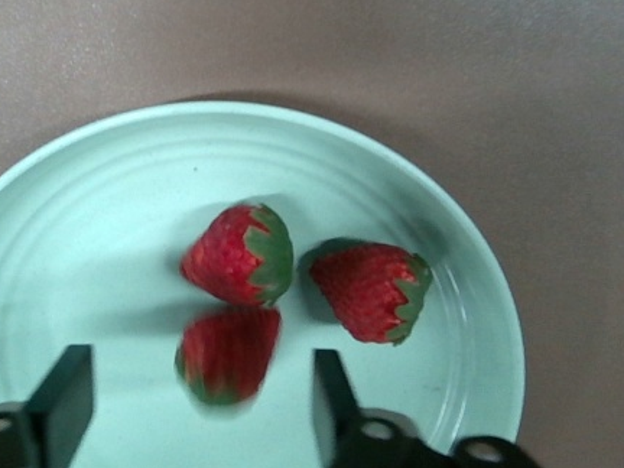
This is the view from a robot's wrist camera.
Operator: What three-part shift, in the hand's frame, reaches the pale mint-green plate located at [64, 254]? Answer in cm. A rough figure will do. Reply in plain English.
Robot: Approximately 5 cm to the left, 3 cm up and 3 cm forward.
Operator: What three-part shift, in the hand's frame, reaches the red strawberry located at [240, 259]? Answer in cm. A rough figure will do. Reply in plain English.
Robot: Approximately 1 cm to the right, 4 cm up and 0 cm forward.
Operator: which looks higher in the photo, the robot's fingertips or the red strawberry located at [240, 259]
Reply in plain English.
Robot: In the photo, the red strawberry located at [240, 259] appears higher than the robot's fingertips.
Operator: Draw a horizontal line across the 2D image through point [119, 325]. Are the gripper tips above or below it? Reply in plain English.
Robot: In the 2D image, the gripper tips are below point [119, 325].
